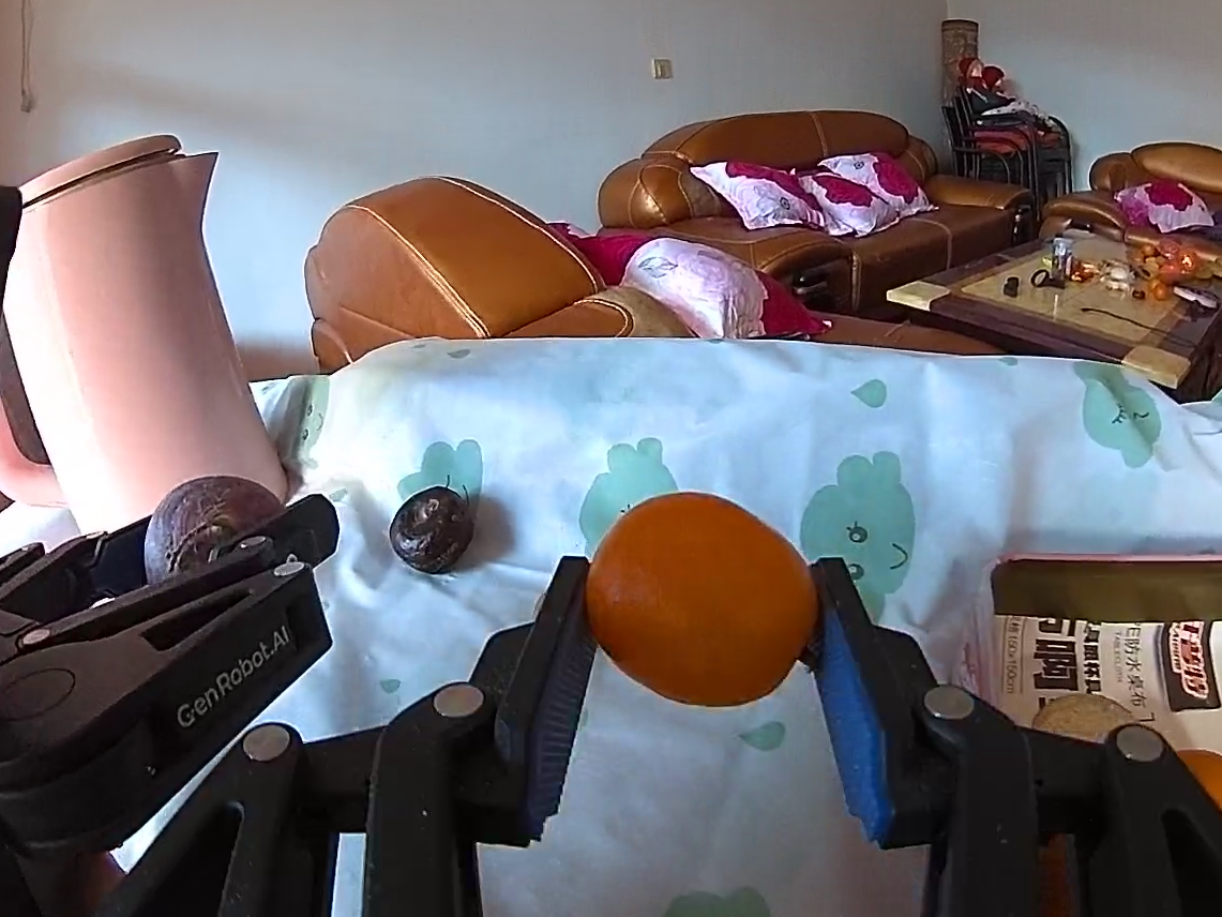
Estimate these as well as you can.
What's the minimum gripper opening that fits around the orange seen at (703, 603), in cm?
around 3.7 cm
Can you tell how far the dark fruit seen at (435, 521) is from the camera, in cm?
around 26.3 cm
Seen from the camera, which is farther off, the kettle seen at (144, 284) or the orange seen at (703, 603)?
the kettle
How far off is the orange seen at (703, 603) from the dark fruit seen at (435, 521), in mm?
around 201 mm
